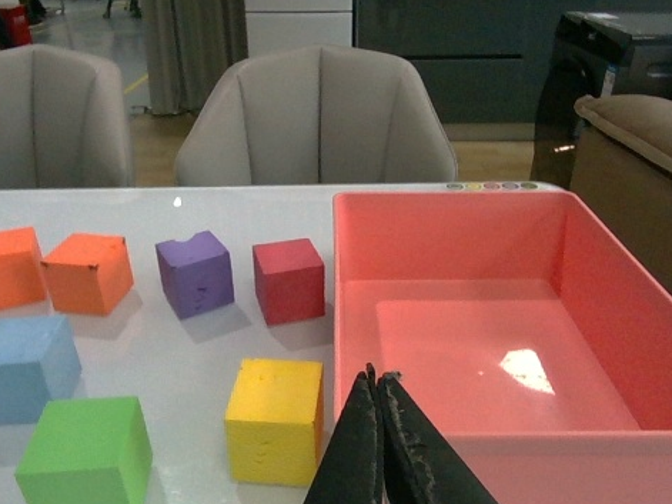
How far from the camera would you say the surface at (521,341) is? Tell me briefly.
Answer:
About 536 mm.
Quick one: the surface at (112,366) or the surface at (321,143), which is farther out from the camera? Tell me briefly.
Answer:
The surface at (321,143).
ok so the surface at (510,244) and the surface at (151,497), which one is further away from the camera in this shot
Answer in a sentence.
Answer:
The surface at (510,244) is farther.
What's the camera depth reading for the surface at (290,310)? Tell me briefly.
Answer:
Estimated at 552 mm.
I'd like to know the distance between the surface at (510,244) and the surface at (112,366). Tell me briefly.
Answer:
~414 mm
